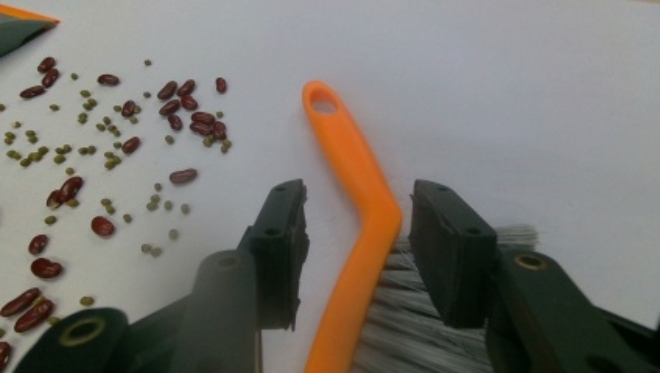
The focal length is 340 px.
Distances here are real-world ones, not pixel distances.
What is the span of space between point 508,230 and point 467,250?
0.355 feet

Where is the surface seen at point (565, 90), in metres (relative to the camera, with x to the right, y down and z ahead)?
(0.149, -0.060, 0.212)

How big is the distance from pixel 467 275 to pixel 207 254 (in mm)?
132

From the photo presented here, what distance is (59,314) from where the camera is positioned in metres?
0.155

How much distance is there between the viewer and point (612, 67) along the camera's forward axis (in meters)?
0.220

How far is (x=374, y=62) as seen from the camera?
0.788 feet

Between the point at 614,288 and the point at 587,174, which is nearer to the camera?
the point at 614,288

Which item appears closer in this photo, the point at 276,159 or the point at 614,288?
the point at 614,288

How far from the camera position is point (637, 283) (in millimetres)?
145

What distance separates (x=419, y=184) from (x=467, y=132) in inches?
4.44

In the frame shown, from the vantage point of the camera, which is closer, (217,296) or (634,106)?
(217,296)

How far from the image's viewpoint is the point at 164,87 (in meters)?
0.236

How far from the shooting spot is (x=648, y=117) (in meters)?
0.196

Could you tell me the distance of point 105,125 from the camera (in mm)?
223

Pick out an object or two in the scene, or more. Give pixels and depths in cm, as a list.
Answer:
- orange brush (377,229): 15.6 cm

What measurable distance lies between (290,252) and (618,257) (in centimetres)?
16.1

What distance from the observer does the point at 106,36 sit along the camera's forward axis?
28.4 centimetres

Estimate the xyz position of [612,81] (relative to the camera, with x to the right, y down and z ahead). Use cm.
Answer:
(18.0, -6.6, 21.3)
